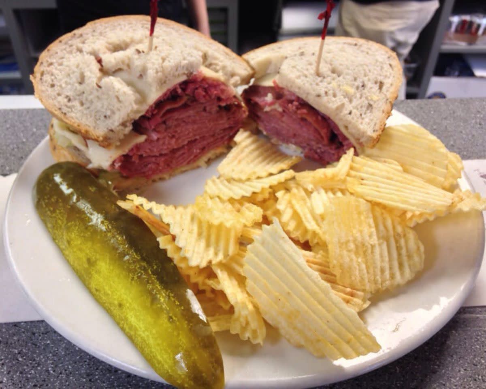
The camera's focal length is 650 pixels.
[INFO] 3D distance between the sliced pastrami near (x=183, y=127) and the white cheese slice near (x=92, y=146): 2.0 inches
[INFO] depth separation the spot at (x=293, y=295) to the top bread slice near (x=124, y=71): 2.8 inches
[INFO] lens-to-ruffled potato chip near (x=301, y=300) distance: 10.3 inches
